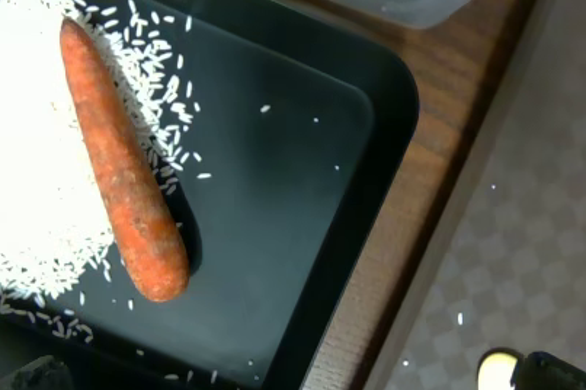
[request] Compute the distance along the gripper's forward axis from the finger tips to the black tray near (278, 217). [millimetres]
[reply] That'd be 132 mm.
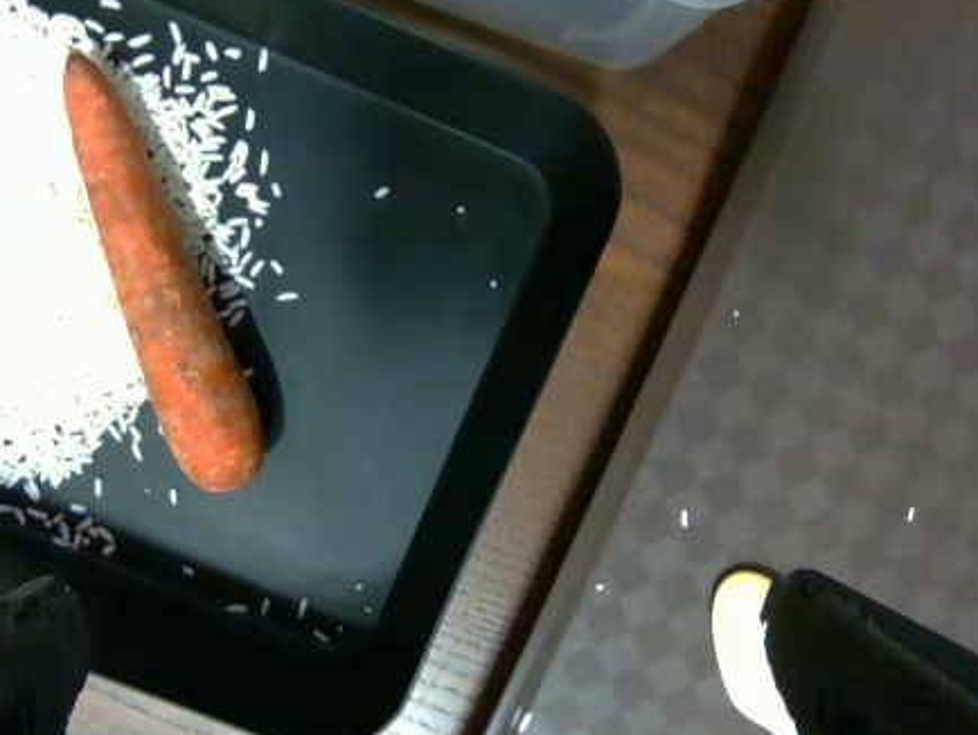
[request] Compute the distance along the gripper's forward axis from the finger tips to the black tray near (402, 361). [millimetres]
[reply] That'd be 132 mm.
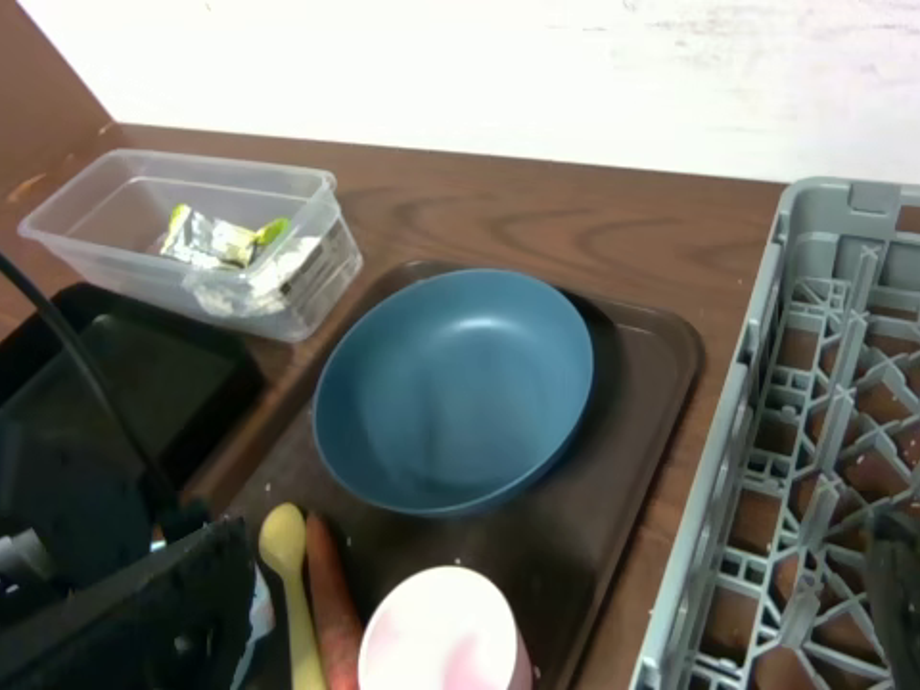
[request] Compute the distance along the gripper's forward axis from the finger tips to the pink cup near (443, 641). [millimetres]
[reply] That'd be 133 mm.
